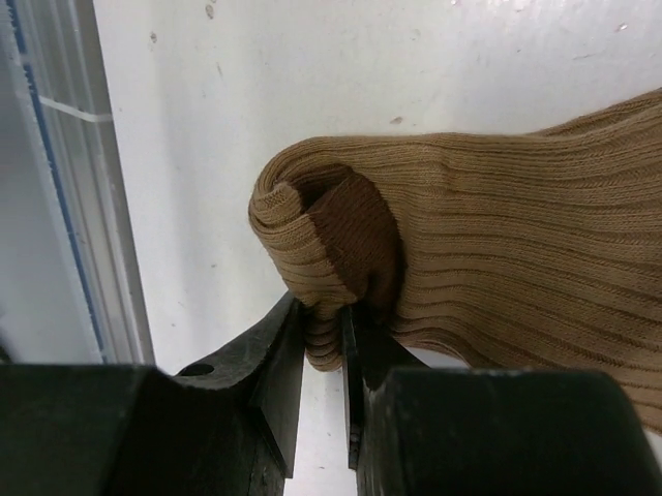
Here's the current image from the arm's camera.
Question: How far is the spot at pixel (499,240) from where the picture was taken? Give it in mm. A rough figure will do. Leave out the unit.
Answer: 106

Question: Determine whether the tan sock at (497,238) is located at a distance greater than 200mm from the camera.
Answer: no

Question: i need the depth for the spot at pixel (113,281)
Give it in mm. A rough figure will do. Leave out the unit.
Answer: 286

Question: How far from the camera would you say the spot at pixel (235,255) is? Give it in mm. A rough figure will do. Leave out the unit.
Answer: 190

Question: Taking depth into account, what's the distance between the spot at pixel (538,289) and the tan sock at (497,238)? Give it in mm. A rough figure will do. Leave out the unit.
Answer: 16

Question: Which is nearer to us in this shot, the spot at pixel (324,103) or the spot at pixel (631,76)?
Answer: spot at pixel (631,76)

